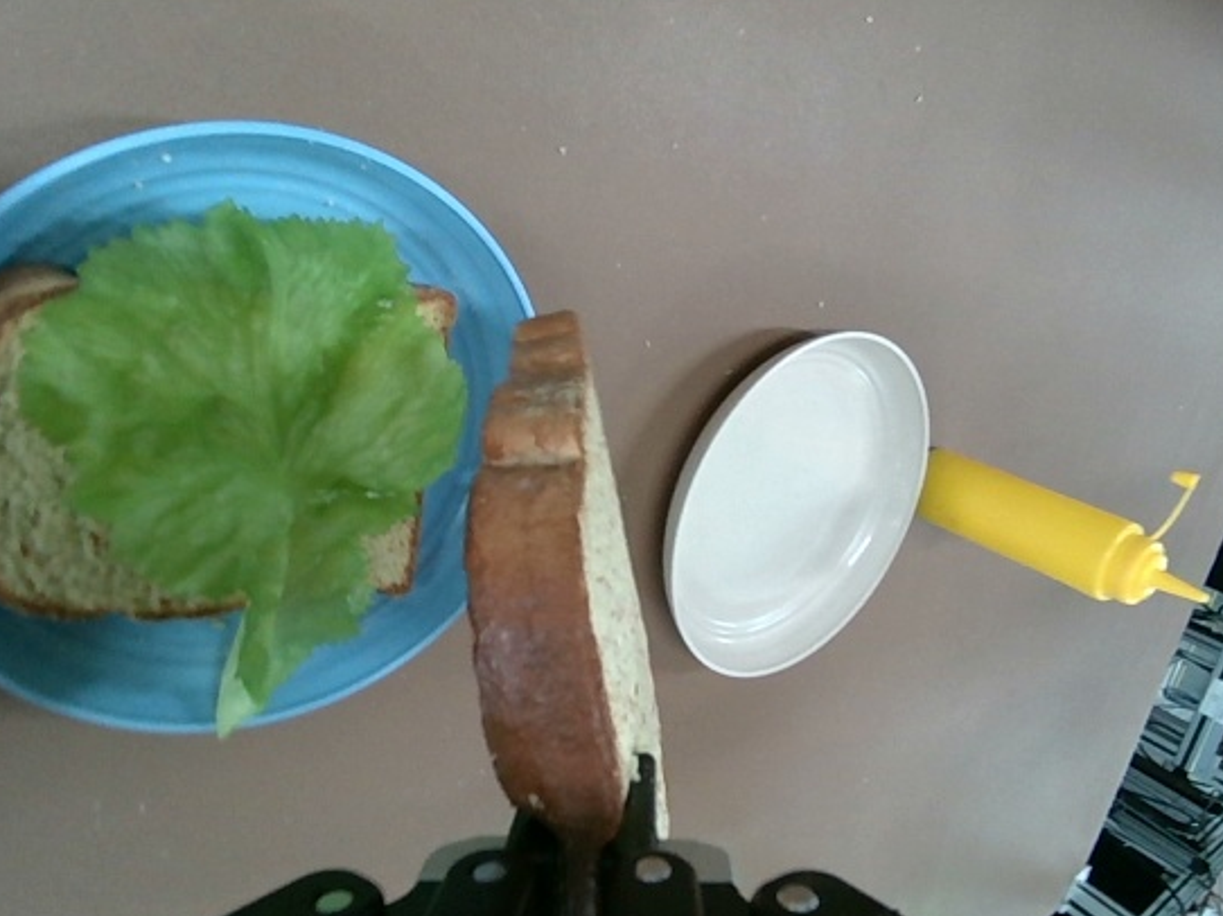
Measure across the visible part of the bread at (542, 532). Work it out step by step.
Real size ≈ 9.0 cm
Opposite edges: (514, 346), (590, 848)
Size in the image = √((590 − 514)² + (848 − 346)²) = 508 px
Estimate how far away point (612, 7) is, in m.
0.33
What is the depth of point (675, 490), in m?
0.43
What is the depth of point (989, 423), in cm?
62.6
